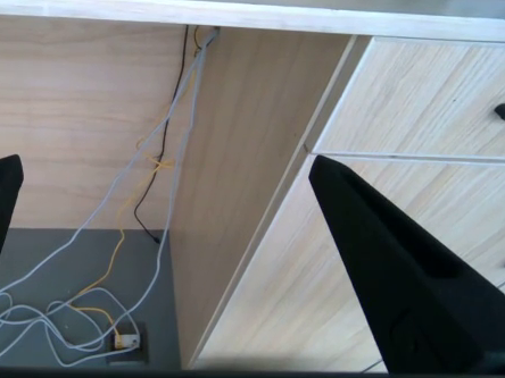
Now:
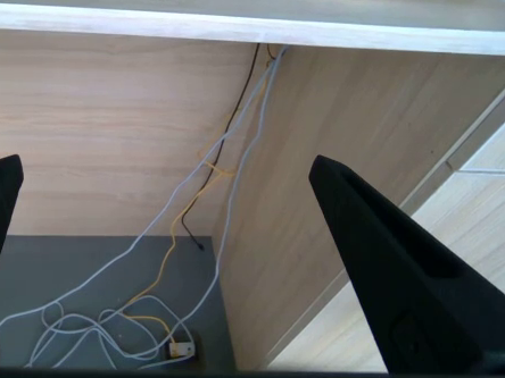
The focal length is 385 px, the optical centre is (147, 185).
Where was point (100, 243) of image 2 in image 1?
[56, 235]
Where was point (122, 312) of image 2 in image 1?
[70, 304]
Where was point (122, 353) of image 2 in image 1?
[66, 344]
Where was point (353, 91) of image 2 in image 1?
[253, 78]
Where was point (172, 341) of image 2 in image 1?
[116, 332]
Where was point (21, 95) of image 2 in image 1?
out of view
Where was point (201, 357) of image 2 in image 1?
[146, 348]
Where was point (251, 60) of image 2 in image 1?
[182, 50]
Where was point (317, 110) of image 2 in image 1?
[231, 99]
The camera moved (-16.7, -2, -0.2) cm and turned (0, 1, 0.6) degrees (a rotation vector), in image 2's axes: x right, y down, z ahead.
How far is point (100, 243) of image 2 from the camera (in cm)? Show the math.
Same point in image 1: (56, 235)
Lens distortion: small
Corrected for the turn = (56, 235) rotated by (0, -1, -0.6) degrees = (49, 236)
Parallax in x = 49 - 100 = -51 px
Pixels from centre = 49 - 147 = -98 px
Depth = (focal length × move right - pixels from centre × move ahead) / parallax = (385 × (-16.7) - (-98) × (-0.2)) / (-51) = (-6429.5 - 19.6) / (-51) = -6449.1 / (-51) = 126.5 cm
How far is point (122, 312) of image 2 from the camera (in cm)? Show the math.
Same point in image 1: (70, 304)
Lens distortion: small
Corrected for the turn = (70, 304) rotated by (0, -1, -0.6) degrees = (64, 305)
Parallax in x = 64 - 122 = -58 px
Pixels from centre = 64 - 147 = -83 px
Depth = (focal length × move right - pixels from centre × move ahead) / parallax = (385 × (-16.7) - (-83) × (-0.2)) / (-58) = (-6429.5 - 16.6) / (-58) = -6446.1 / (-58) = 111.1 cm
